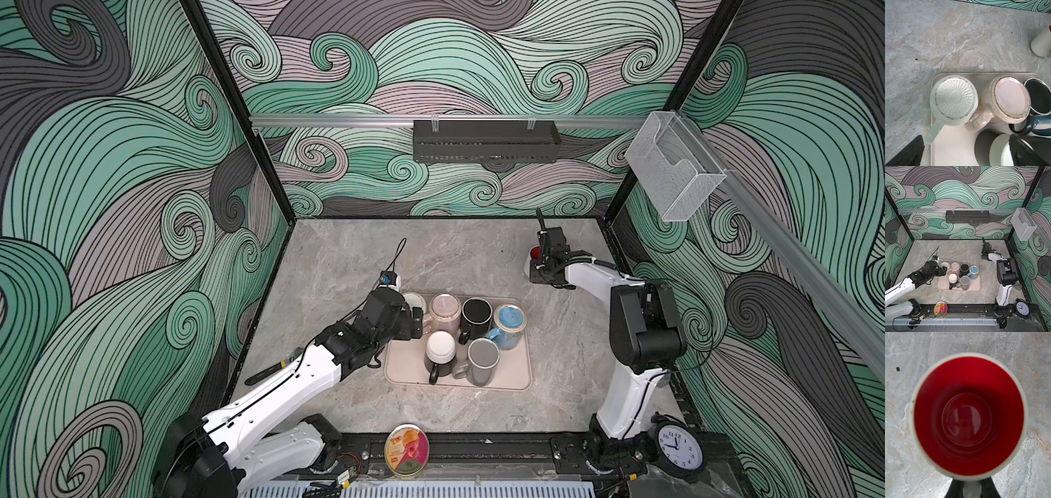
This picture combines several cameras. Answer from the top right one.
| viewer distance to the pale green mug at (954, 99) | 17.1 cm |
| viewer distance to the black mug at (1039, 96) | 21.4 cm |
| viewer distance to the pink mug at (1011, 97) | 17.4 cm |
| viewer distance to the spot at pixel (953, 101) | 16.9 cm |
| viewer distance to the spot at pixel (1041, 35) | 37.7 cm |
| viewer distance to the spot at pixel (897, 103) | 22.4 cm |
